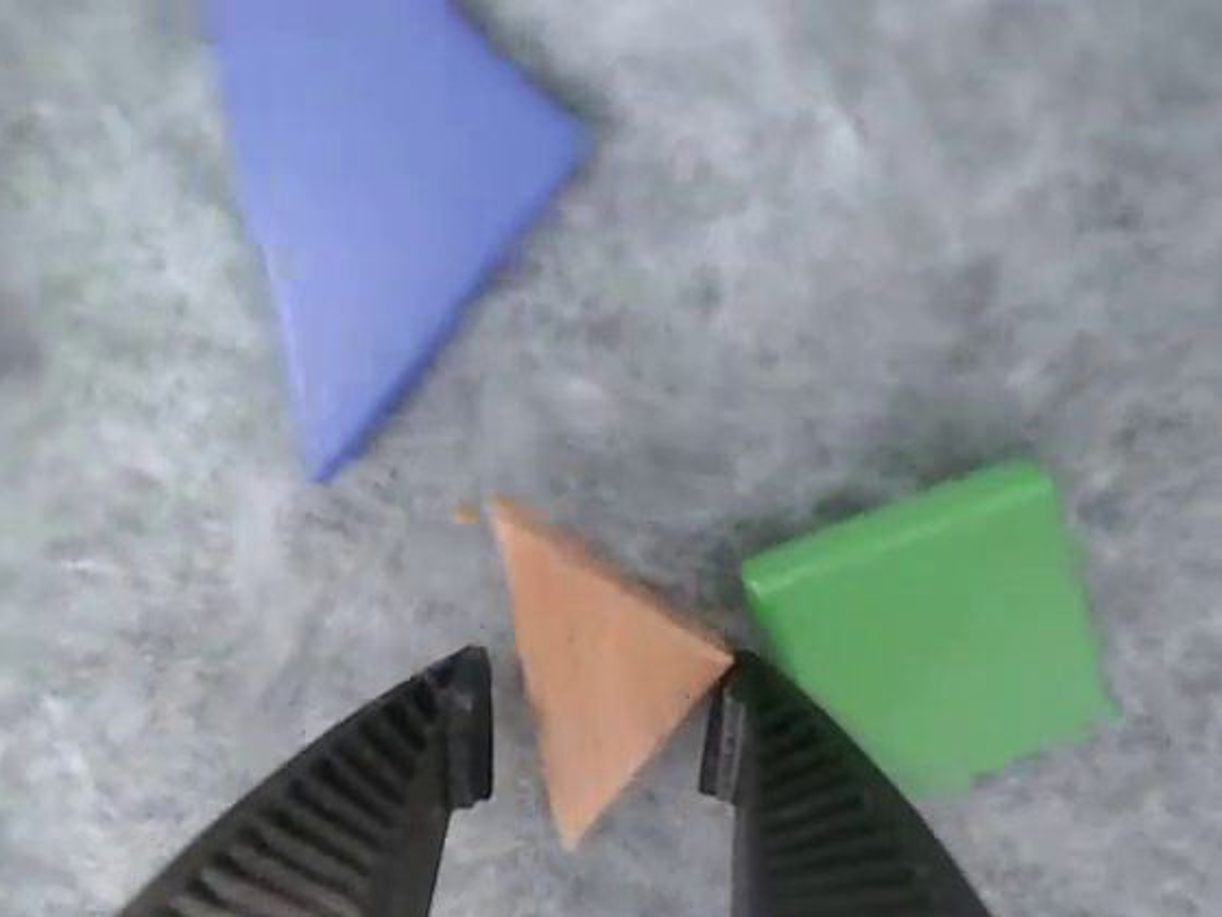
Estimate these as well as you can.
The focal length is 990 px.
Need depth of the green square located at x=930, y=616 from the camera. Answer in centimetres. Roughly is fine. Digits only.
12
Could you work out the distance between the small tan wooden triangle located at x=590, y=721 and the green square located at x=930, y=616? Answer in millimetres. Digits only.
43
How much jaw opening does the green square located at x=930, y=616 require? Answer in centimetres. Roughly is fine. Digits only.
3
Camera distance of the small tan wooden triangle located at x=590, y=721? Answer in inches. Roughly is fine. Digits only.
5
